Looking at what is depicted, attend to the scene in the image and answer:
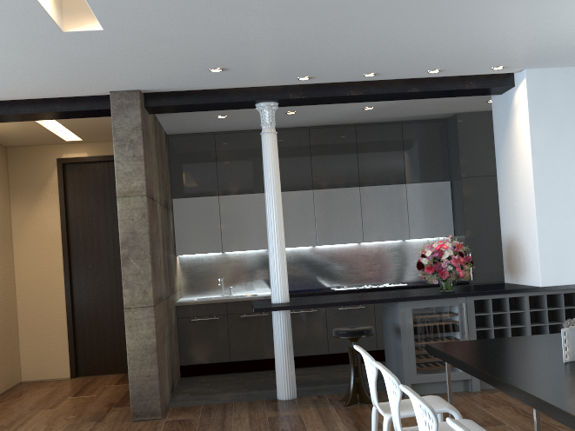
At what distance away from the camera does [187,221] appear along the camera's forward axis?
31.8 ft

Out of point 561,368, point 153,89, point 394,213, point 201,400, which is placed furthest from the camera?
point 394,213

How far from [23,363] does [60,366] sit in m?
0.46

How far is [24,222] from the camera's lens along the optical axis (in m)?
9.81

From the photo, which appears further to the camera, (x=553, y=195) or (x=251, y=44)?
(x=553, y=195)

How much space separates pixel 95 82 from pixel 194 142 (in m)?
3.16

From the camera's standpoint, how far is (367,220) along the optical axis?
9.84m

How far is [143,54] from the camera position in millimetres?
5848

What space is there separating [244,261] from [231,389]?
7.50 ft

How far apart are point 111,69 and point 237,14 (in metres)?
1.65

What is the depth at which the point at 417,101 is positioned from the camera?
28.2 ft

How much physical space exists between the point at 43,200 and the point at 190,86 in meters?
3.68

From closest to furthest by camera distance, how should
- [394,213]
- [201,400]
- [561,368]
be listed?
[561,368] → [201,400] → [394,213]

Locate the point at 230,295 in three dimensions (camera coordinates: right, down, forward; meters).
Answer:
(-0.74, 1.03, 9.88)

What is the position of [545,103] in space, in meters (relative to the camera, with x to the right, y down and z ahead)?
(2.44, -1.05, 7.31)

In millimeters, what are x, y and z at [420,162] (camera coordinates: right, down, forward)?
(1709, -674, 9925)

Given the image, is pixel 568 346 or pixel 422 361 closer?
pixel 568 346

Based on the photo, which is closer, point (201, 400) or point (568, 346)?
point (568, 346)

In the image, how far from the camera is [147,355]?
6944mm

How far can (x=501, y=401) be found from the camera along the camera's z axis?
6697mm

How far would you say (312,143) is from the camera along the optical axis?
985 centimetres

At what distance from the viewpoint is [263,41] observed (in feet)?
18.7

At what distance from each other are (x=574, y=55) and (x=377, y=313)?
3904mm
